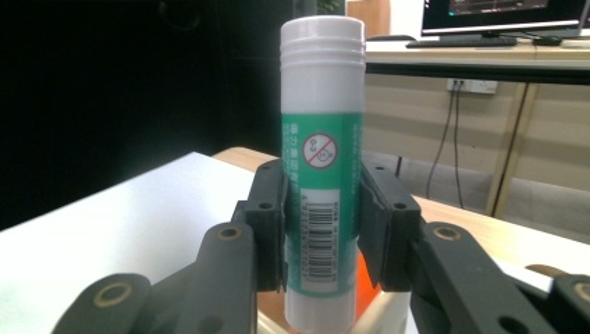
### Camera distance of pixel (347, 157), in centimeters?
8.9 cm.

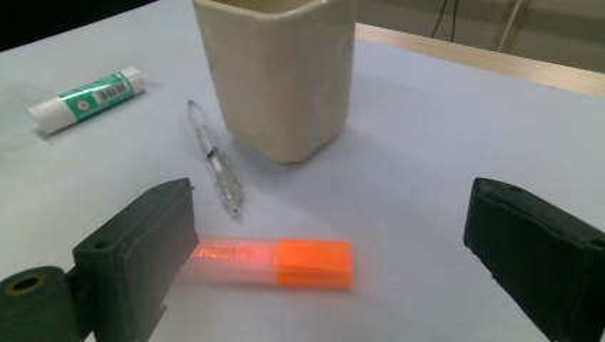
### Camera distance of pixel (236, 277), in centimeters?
16.8 cm.

